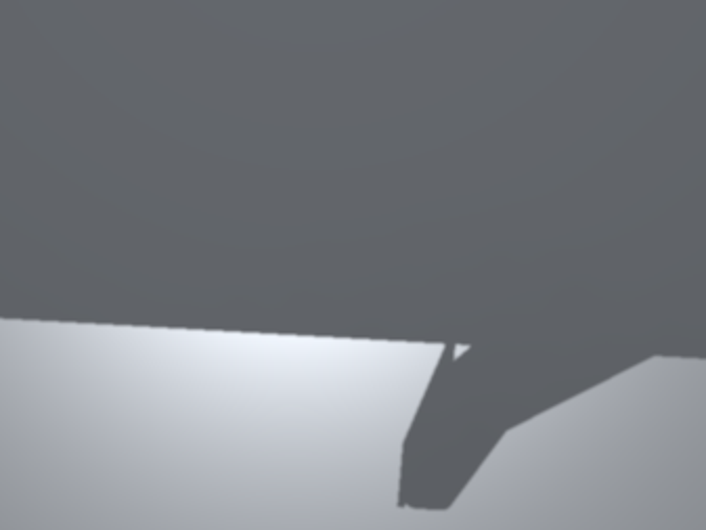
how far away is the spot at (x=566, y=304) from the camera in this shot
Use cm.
Approximately 10.2 cm.
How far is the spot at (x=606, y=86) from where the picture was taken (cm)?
Approximately 9.2 cm.
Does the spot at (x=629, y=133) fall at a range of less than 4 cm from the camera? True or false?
False.
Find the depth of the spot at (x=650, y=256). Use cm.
Approximately 10.0 cm.
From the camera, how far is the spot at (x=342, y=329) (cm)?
Approximately 10.3 cm.
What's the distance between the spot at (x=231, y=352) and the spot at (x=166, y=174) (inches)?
Approximately 0.9 in.
